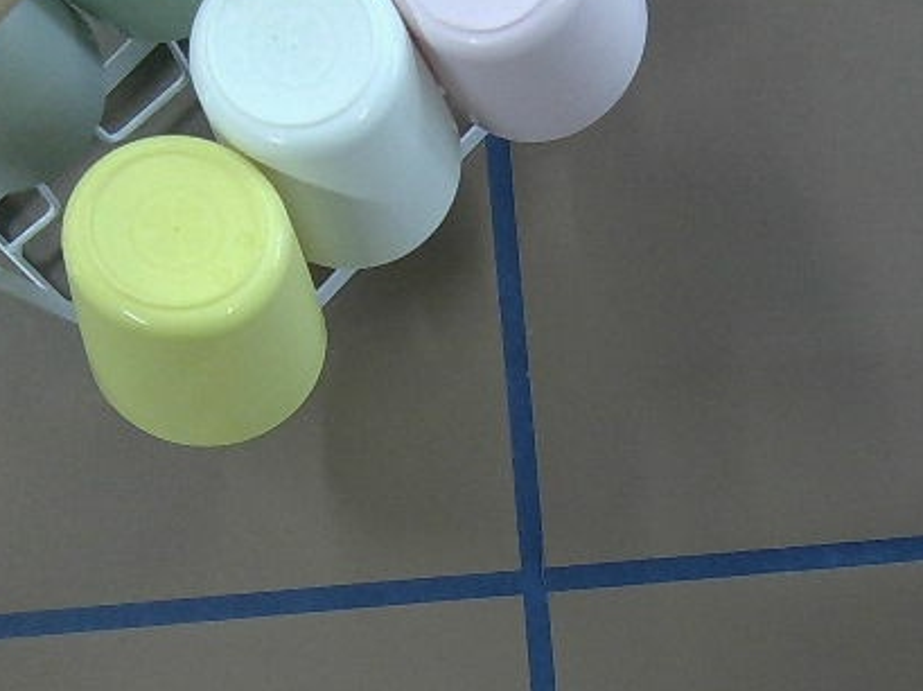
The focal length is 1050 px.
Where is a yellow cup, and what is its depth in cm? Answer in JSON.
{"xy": [201, 324], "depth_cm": 27.4}
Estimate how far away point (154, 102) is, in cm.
42.7
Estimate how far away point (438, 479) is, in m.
0.422
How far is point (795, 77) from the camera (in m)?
0.432
